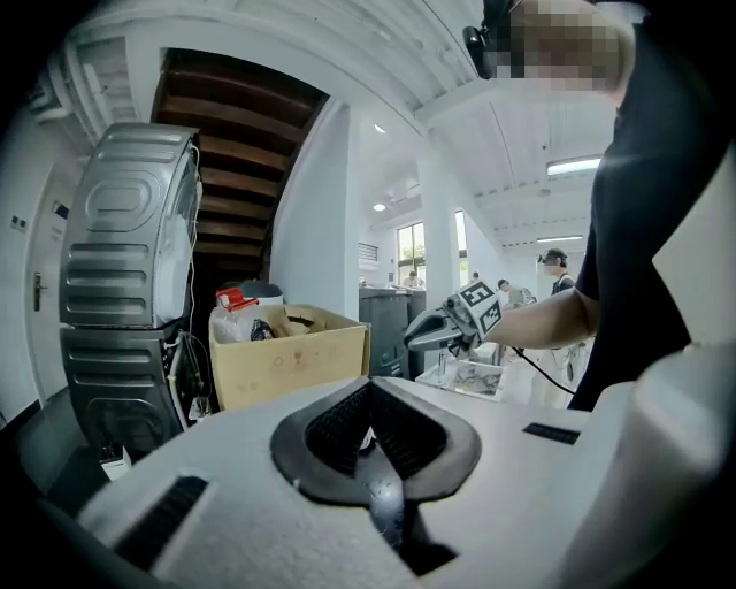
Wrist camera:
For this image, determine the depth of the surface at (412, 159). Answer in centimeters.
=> 345.4 centimeters
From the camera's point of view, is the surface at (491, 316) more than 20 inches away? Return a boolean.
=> false
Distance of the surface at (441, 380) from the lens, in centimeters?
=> 101.4 centimeters
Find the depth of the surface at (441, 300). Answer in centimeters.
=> 137.2 centimeters
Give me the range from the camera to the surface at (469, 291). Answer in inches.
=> 12.2 inches
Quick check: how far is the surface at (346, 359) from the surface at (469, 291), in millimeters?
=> 500 millimeters
